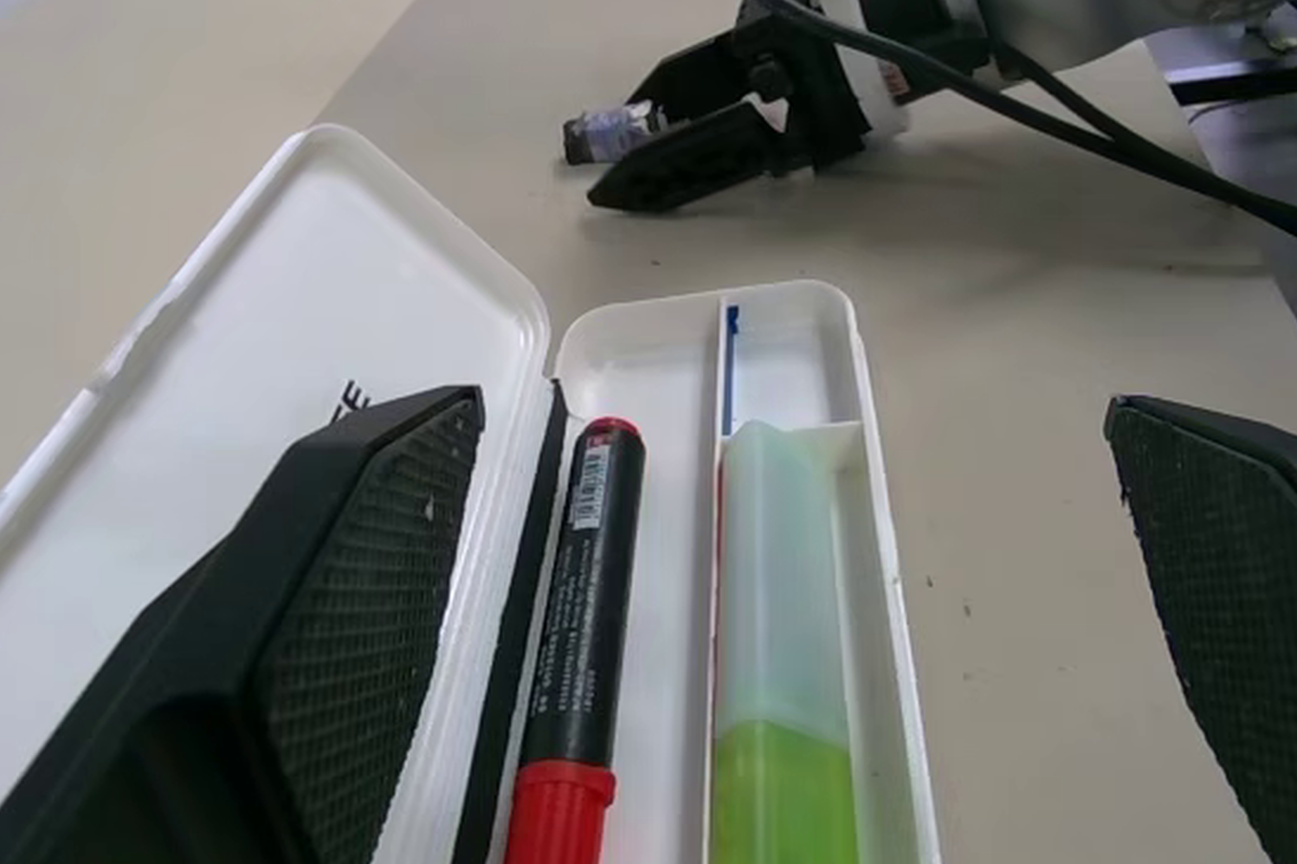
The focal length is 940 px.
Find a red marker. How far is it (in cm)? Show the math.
Position in the image: (564, 784)
Opposite edges: (536, 669), (618, 682)
Apparent span = sqrt((618 - 536)^2 + (682 - 669)^2) = 83 px
True span: about 1.7 cm
Depth = focal length * true span / apparent span = 940 * 1.7 / 83 = 19.3 cm
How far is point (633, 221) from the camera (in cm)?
34.6
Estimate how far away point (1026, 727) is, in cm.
18.8
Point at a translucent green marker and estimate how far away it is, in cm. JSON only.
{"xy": [779, 810], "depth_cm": 16.5}
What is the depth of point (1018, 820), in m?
0.175
